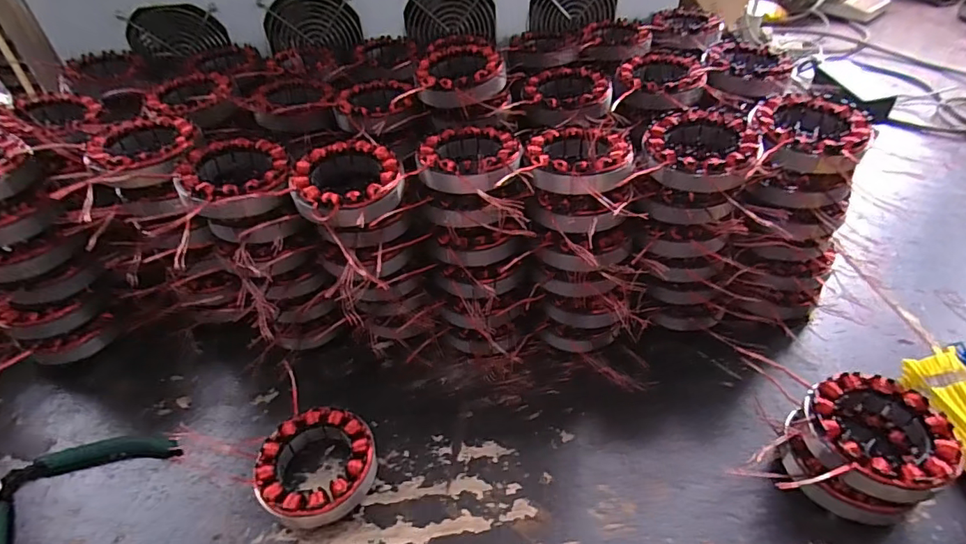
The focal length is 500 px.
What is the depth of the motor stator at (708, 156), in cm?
40.3
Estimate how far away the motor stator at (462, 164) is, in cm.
41.0
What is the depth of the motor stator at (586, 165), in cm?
40.5
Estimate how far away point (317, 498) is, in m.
0.368
